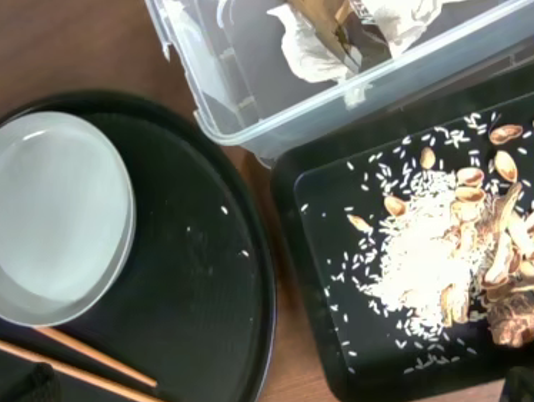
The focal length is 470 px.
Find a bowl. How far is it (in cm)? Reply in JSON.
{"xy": [44, 199], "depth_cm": 42.3}
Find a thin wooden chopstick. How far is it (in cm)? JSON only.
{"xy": [3, 346], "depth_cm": 42.0}
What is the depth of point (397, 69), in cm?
26.1
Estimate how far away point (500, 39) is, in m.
0.292
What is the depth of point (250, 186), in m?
0.379
